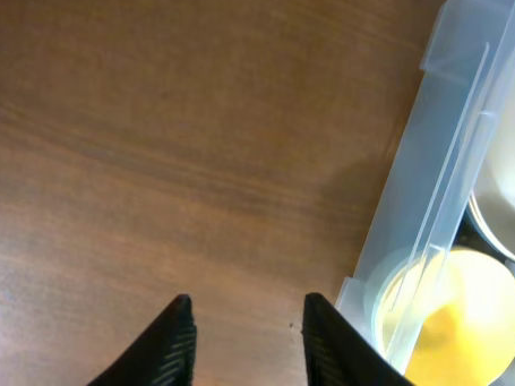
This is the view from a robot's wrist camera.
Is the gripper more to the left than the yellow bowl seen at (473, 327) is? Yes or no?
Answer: Yes.
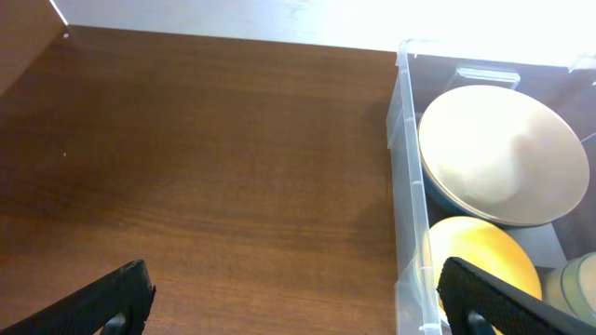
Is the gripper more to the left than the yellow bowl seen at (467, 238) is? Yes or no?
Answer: Yes.
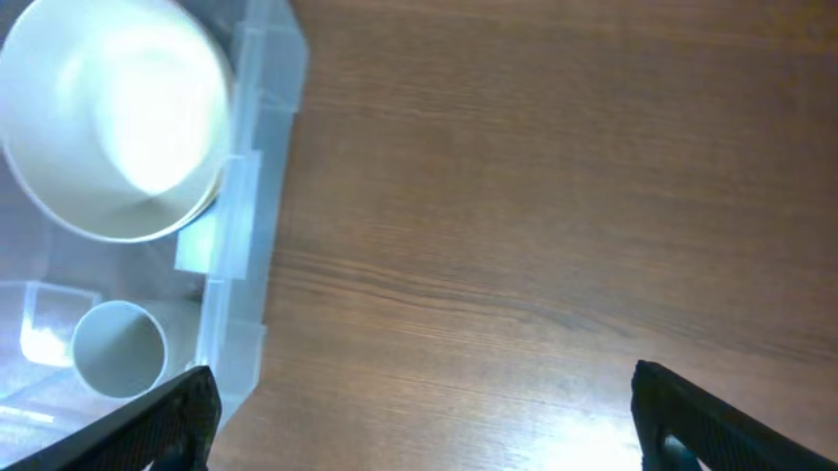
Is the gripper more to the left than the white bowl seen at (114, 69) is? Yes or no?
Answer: No.
